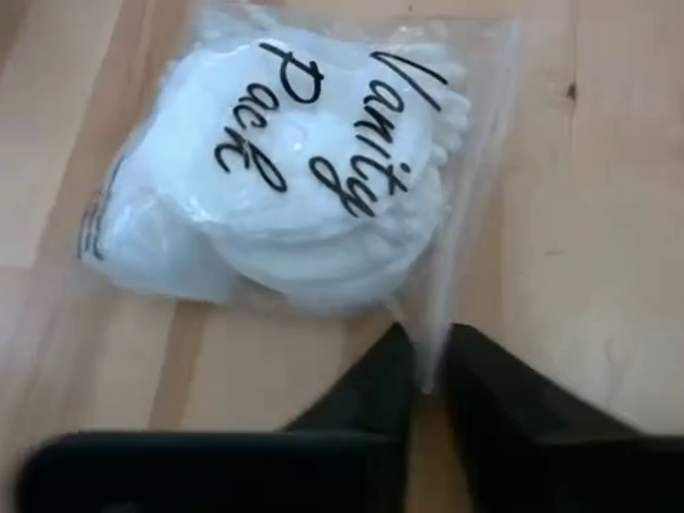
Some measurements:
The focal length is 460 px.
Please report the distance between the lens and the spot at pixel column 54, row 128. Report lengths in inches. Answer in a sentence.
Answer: The estimated depth of the spot at pixel column 54, row 128 from the camera is 5.1 in.
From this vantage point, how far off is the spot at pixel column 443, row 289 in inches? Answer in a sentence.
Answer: The scene depth at the spot at pixel column 443, row 289 is 3.9 in.
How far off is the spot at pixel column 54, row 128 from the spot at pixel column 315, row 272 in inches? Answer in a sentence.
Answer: The direct distance between the spot at pixel column 315, row 272 and the spot at pixel column 54, row 128 works out to 3.4 in.
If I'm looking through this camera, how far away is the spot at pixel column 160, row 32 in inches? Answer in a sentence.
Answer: The estimated depth of the spot at pixel column 160, row 32 from the camera is 5.3 in.
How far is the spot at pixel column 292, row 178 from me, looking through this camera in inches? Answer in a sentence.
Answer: The z-distance from the camera to the spot at pixel column 292, row 178 is 3.6 in.
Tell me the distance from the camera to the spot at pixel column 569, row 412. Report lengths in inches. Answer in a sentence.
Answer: The camera is separated from the spot at pixel column 569, row 412 by 2.4 in.
